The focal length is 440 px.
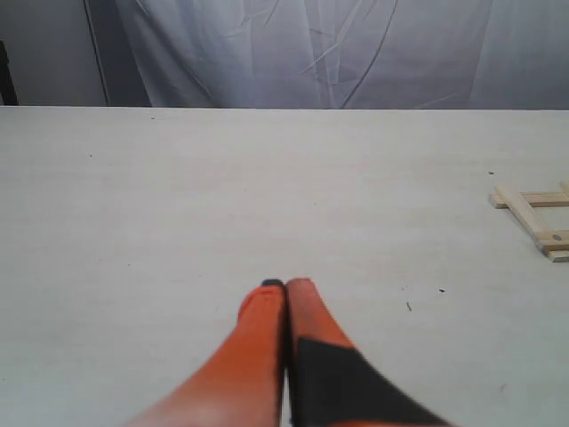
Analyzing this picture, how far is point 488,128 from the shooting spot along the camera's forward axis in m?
0.643

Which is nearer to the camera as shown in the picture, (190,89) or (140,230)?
(140,230)

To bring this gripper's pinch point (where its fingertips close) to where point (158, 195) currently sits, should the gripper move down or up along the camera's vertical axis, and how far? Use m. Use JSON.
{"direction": "up", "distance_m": 0.030}

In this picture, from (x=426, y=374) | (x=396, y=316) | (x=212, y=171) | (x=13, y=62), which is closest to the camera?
(x=426, y=374)

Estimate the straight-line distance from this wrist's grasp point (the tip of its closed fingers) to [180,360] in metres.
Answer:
0.225

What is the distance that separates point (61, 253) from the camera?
1.335 ft

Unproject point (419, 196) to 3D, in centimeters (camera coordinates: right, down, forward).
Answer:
(15.2, 0.3, 49.0)

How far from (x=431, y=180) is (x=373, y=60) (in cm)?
35.8

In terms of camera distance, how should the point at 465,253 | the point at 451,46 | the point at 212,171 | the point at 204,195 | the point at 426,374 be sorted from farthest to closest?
the point at 451,46, the point at 212,171, the point at 204,195, the point at 465,253, the point at 426,374

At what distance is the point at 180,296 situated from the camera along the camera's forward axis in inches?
14.31

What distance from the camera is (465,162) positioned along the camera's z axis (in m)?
0.556

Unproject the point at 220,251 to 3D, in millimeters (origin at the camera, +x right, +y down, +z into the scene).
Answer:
(-58, 54, 410)

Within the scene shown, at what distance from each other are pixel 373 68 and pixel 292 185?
40.1 centimetres

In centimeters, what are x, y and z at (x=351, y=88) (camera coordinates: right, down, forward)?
(12.9, -19.9, 83.1)

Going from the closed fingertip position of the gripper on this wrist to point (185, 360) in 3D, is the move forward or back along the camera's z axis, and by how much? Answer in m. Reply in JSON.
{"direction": "forward", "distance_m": 0.194}

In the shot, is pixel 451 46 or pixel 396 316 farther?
pixel 451 46

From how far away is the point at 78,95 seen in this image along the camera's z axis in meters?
1.032

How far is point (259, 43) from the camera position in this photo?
799mm

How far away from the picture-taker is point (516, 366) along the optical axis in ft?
1.024

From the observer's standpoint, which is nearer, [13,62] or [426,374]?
[426,374]

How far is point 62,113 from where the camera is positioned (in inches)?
26.31

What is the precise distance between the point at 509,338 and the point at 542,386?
0.131 ft

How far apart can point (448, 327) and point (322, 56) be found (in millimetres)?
582

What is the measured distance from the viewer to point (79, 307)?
35.4 centimetres

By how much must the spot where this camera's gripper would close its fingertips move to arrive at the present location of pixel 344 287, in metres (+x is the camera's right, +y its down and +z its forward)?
(0.050, 0.048, 0.252)

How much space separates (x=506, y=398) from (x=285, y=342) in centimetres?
25.8

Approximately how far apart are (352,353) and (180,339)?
10.79 inches
